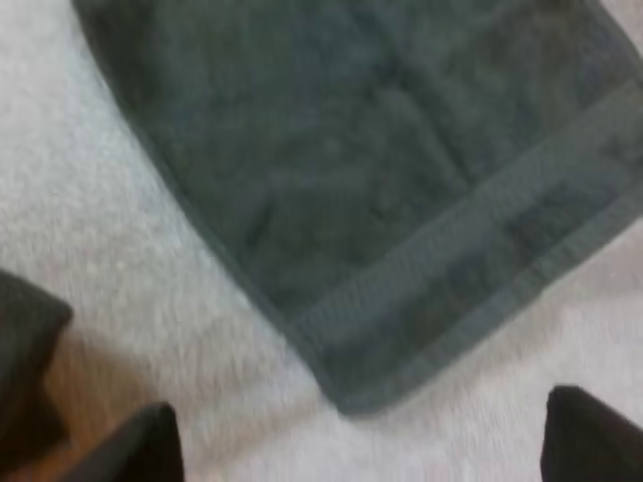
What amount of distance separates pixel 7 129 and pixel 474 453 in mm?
309

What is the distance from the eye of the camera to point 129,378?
321mm

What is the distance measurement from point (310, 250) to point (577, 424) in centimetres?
26.1

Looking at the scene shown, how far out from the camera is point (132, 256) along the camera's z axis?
12.91 inches

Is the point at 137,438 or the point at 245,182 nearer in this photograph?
the point at 137,438

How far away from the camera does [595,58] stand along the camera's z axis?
1.247 feet

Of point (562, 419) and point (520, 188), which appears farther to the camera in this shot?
point (520, 188)

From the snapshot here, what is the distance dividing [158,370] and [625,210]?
11.28 inches

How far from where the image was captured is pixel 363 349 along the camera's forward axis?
0.341m

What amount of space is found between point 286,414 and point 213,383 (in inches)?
1.69

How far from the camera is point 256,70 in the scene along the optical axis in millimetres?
349

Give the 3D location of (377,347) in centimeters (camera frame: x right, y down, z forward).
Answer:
(2.4, 5.4, 34.2)

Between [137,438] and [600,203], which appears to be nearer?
[137,438]

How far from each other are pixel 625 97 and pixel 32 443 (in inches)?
15.28

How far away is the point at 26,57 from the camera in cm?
33.2

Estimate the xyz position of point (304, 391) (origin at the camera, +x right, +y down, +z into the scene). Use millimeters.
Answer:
(-16, 76, 334)

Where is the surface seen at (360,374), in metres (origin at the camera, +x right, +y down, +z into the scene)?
(0.015, 0.068, 0.339)

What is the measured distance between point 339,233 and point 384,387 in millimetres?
89

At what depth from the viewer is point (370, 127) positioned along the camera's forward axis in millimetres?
355

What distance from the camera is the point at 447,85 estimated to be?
1.196 ft

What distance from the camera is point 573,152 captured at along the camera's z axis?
37.1cm
